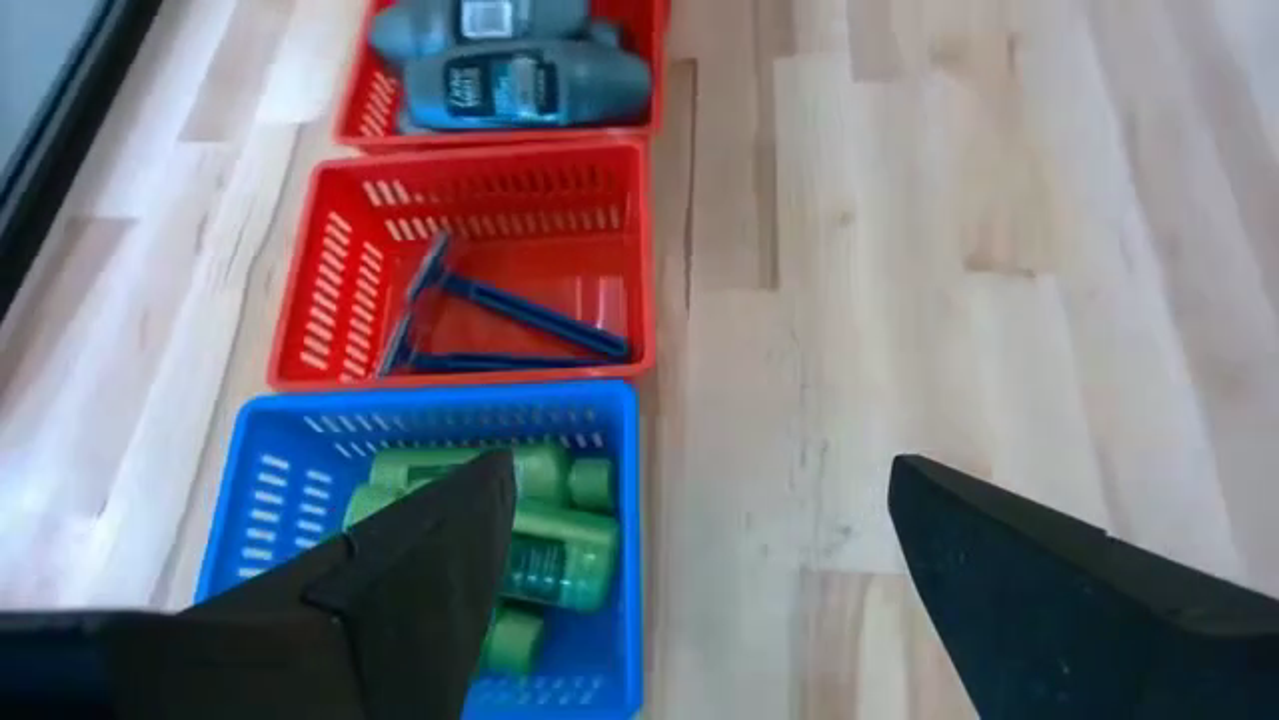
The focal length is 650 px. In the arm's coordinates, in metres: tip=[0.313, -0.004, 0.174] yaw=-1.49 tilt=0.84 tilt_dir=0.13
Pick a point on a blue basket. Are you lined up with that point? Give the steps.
Blue basket: at (270, 499)
Spot straight below the gripper: (699, 615)
Gap right in the picture ≈ -0.164 m
Gap up in the picture ≈ 0.038 m
Picture right, in the arm's axes = (cos(yaw), sin(yaw)) = (cos(-1.49), sin(-1.49)) = (0.081, -0.997)
Picture up, in the arm's axes = (-sin(yaw), cos(yaw)) = (0.997, 0.081)
Move = gap right × picture right + gap up × picture up = -0.164 × (0.081, -0.997) + 0.038 × (0.997, 0.081) = (0.025, 0.167) m
Target = tip + move = (0.313, -0.004) + (0.025, 0.167) = (0.338, 0.163) m
Length of the move = √(0.025² + 0.167²) = 0.169 m
Lined up (within 0.02 m)? 0.169 ≥ 0.02, so no
